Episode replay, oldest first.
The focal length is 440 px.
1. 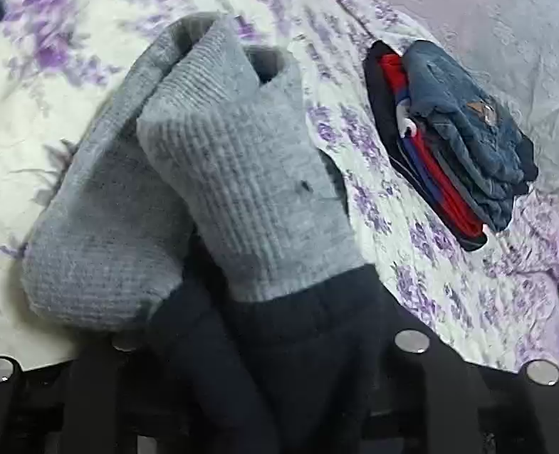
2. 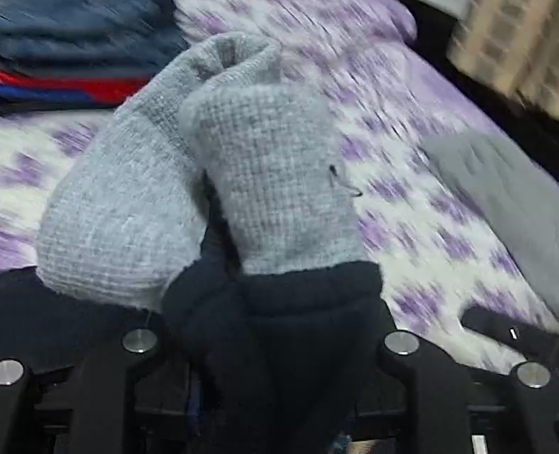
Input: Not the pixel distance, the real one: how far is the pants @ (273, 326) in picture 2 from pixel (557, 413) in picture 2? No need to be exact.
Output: 56 millimeters
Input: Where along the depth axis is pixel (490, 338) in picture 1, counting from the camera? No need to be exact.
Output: 463 millimeters
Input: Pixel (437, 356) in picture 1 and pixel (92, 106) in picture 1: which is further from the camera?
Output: pixel (92, 106) in picture 1
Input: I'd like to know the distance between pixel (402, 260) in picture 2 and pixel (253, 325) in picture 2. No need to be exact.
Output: 317 millimeters
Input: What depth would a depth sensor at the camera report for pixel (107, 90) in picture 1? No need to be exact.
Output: 138 millimeters
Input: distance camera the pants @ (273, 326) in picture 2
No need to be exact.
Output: 84 millimeters
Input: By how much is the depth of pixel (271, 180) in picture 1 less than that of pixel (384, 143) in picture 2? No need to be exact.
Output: 489 millimeters
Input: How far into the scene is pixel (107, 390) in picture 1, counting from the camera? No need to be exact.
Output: 71 millimeters
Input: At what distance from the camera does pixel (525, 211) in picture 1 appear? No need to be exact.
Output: 877 millimeters
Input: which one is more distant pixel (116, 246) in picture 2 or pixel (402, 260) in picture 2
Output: pixel (402, 260) in picture 2
